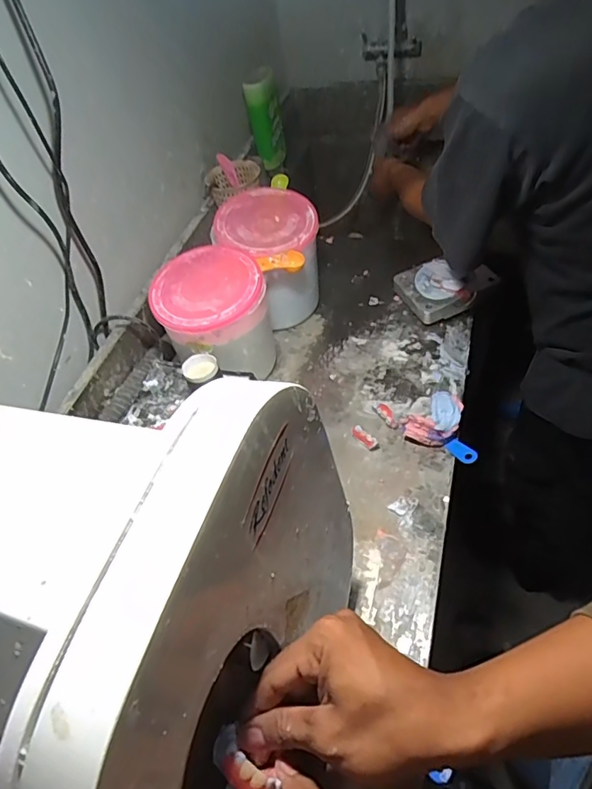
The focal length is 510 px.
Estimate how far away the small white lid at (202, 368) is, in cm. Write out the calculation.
Opposite edges: (181, 368), (218, 368)
Physical size ≈ 4.6 cm
Size in the image = 218 - 181 = 37 px
Depth = focal length × physical size / size in the image = 510 × 4.6 / 37 = 63.4 cm
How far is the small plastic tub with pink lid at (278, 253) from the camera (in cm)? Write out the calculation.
Opposite edges: (273, 188), (273, 330)
Physical size ≈ 23.0 cm
Size in the image = 330 - 188 = 142 px
Depth = focal length × physical size / size in the image = 510 × 23.0 / 142 = 82.6 cm
